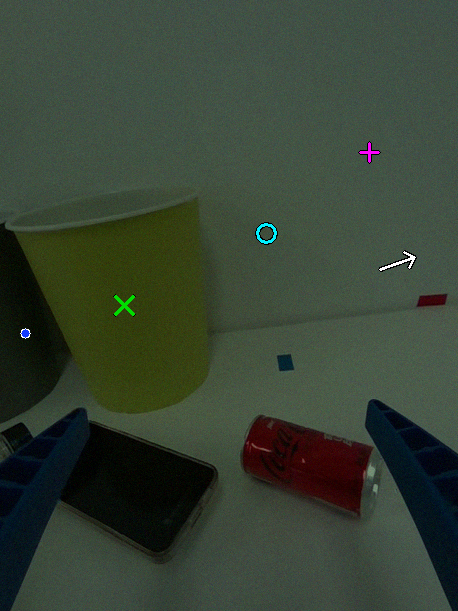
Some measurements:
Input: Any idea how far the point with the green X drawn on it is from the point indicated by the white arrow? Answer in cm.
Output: 41.8
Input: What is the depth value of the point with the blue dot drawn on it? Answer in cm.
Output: 45.1
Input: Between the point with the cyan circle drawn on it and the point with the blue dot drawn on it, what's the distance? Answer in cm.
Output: 33.6
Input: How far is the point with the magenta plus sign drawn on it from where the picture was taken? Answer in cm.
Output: 47.5
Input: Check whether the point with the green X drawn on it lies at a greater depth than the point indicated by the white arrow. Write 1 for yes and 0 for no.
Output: 0
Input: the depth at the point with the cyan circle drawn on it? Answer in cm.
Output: 52.3
